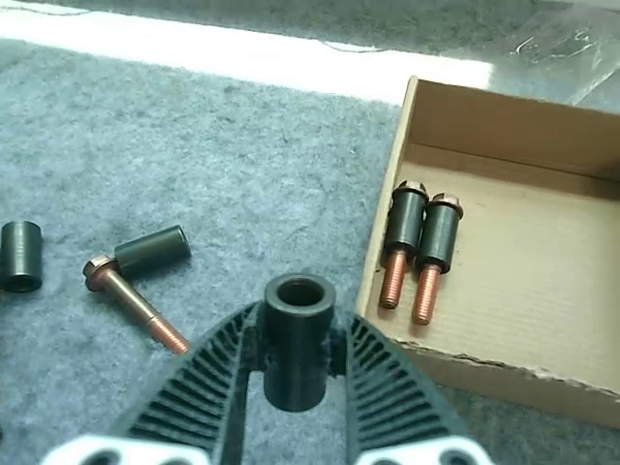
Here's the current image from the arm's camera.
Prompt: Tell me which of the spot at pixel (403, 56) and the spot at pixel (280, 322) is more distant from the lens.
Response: the spot at pixel (403, 56)

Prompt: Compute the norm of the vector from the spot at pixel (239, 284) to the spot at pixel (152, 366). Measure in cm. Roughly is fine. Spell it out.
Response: six centimetres

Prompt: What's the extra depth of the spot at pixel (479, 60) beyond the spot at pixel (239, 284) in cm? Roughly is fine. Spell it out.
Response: eleven centimetres

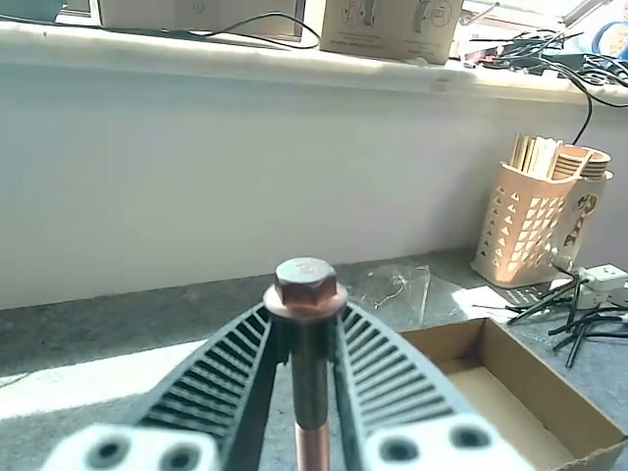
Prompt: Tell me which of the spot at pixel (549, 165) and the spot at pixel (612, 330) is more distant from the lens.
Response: the spot at pixel (549, 165)

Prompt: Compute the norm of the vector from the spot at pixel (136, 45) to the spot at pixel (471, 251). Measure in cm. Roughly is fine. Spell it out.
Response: fifty-six centimetres

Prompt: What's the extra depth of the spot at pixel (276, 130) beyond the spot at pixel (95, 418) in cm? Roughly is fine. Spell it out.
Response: sixteen centimetres

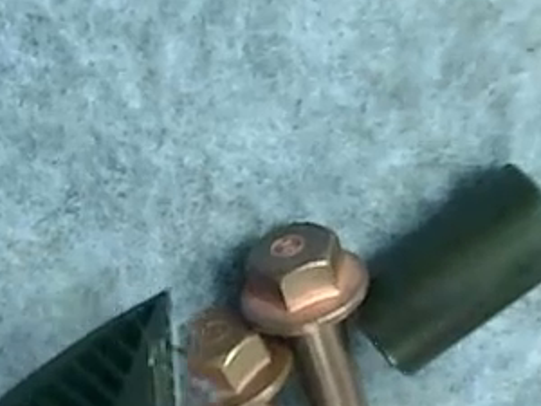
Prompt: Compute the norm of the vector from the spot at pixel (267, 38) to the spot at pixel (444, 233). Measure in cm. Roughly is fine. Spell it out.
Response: four centimetres

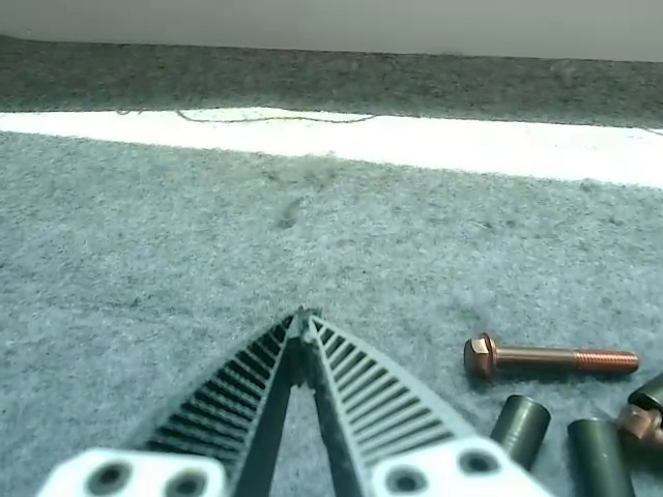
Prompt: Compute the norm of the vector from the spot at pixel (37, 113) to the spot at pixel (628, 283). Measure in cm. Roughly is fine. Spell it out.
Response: forty-three centimetres

